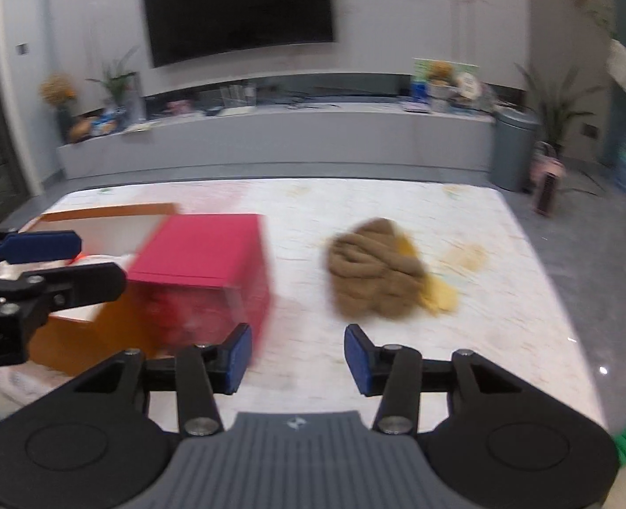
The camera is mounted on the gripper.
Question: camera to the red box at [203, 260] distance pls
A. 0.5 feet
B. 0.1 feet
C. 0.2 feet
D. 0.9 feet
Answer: D

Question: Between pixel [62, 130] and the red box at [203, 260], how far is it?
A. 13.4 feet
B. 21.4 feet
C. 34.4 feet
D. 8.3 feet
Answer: D

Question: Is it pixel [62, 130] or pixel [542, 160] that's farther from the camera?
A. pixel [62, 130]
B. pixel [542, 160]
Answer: A

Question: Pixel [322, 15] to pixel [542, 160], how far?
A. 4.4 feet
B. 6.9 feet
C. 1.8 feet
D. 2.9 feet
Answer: A

